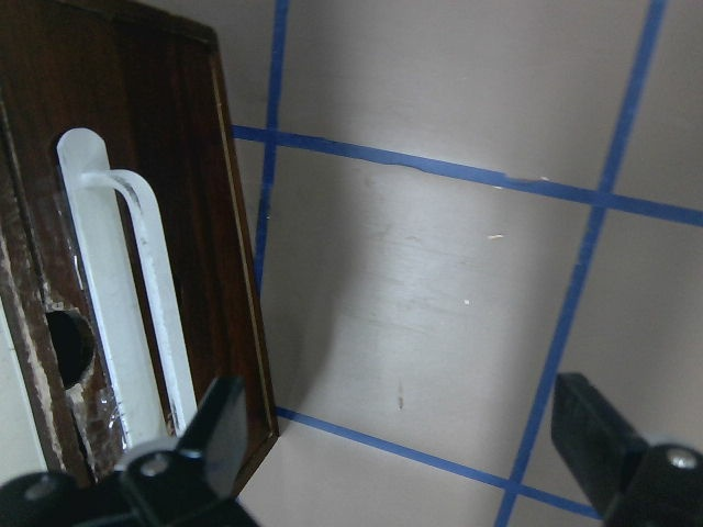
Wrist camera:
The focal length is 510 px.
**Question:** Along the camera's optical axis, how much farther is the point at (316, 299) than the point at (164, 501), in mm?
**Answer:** 325

